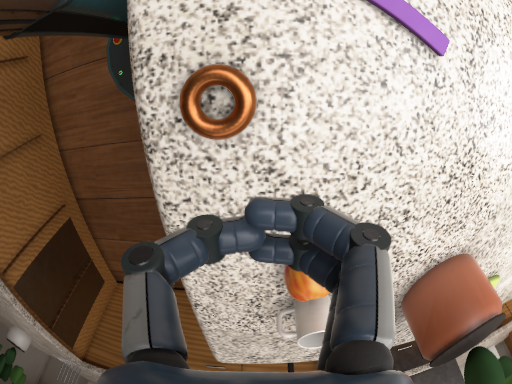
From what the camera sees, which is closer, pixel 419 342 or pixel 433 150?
pixel 433 150

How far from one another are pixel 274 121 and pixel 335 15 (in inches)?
5.93

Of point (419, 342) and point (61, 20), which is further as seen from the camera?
point (419, 342)

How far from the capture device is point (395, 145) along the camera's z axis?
28.9cm

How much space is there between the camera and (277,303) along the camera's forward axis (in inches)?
18.16

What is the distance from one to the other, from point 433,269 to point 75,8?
904 mm

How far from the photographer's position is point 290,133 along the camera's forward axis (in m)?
0.287

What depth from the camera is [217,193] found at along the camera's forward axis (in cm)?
33.0

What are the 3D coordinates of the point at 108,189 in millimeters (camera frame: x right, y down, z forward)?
(-1012, -17, 1438)

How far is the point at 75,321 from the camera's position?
1.206m

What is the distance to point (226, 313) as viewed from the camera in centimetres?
48.5

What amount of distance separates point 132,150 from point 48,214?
0.716 meters

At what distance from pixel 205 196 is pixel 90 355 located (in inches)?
74.67

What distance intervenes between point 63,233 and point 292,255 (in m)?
1.773

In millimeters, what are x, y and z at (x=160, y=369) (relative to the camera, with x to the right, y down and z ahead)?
(-20, 37, 38)

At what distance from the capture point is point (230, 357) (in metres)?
0.629

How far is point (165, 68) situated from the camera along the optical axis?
0.245 m

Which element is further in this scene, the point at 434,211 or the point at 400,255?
the point at 400,255

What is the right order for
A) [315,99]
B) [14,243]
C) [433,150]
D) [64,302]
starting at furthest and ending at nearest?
[64,302]
[14,243]
[433,150]
[315,99]

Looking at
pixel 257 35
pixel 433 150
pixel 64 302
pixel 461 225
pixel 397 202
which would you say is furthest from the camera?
pixel 64 302

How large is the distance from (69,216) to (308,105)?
175.4 centimetres

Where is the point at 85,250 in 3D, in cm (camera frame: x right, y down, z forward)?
(-130.0, 44.6, 147.7)

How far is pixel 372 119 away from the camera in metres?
0.273
